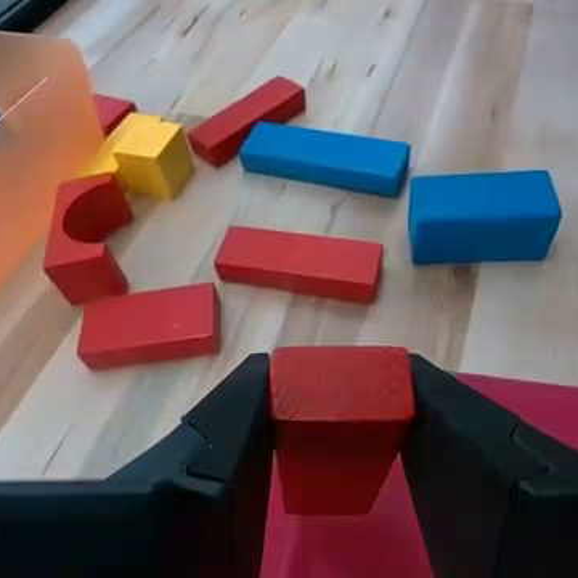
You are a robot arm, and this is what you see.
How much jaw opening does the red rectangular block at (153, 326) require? Approx. 3.1 centimeters
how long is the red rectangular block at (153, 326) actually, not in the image Approx. 6.2 centimeters
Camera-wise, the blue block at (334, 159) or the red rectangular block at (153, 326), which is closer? The red rectangular block
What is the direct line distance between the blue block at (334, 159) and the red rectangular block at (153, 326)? Approx. 13.1 centimeters
